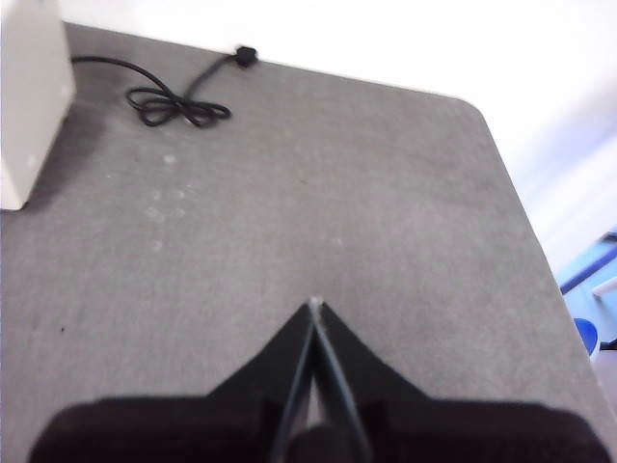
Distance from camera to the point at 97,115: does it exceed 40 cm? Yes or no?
yes
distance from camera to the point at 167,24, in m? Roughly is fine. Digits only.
0.72
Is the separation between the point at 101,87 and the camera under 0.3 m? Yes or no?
no
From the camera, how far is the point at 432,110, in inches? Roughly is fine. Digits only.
33
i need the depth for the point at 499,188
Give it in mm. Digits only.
741
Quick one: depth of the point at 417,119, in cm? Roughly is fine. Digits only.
80
